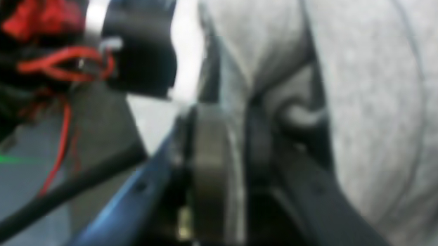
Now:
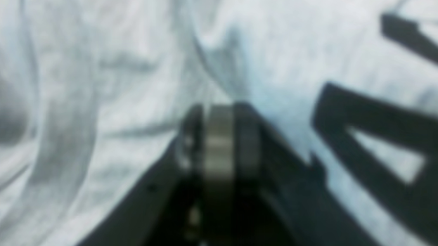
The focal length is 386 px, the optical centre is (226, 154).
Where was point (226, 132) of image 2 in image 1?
moved
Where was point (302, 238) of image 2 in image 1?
on the gripper
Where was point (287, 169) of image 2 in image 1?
on the gripper
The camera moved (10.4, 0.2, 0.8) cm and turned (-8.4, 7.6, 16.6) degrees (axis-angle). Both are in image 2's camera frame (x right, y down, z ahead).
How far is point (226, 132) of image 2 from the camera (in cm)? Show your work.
In image 1: it moved, so can't triangulate
Depth ≈ 9.6 cm
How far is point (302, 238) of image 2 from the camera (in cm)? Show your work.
In image 1: it moves with the camera, so can't triangulate
Depth ≈ 6.9 cm
